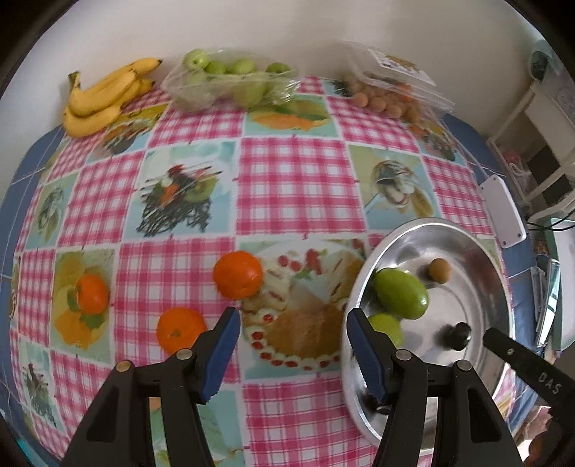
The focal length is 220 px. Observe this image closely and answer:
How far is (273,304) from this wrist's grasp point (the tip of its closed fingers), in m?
0.043

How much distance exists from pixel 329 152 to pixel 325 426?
27.3 cm

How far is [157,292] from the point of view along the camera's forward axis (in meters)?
0.161

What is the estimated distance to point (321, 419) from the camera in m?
0.141

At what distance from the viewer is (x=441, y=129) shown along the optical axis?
11.47 inches

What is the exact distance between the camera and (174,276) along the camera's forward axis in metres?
0.168

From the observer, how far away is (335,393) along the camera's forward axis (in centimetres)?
15.0

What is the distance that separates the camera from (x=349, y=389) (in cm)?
12.4

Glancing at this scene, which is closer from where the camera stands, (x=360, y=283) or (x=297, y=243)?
(x=360, y=283)

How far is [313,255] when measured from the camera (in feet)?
0.616

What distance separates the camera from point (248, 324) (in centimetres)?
16.3

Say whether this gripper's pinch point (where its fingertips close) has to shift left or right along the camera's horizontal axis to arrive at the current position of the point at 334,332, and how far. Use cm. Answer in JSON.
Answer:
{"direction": "right", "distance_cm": 3.5}

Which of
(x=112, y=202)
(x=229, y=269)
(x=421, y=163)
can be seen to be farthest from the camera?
(x=421, y=163)

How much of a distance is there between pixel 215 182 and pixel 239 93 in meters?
0.127

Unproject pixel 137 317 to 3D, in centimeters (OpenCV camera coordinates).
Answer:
(-13.3, 5.6, 15.1)

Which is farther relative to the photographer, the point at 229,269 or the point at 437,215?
the point at 437,215

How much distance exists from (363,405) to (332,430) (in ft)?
0.122

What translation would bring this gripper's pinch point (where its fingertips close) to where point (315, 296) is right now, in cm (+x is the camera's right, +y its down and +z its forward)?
(2.0, 0.1, 4.6)

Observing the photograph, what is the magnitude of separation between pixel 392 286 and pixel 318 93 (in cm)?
30.4

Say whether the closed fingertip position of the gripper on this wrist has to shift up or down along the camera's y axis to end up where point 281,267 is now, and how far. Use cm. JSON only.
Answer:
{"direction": "up", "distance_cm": 2.3}

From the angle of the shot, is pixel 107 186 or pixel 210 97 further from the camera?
pixel 210 97

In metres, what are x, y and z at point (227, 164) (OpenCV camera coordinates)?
(-0.066, -0.092, 0.210)

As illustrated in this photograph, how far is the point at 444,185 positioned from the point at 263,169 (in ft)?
0.796

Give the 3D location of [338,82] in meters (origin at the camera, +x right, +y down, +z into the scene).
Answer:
(0.084, -0.306, 0.303)

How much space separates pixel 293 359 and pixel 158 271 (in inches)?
5.35

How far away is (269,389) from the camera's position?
0.483ft

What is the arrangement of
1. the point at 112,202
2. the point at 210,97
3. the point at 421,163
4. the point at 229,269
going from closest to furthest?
1. the point at 229,269
2. the point at 112,202
3. the point at 210,97
4. the point at 421,163
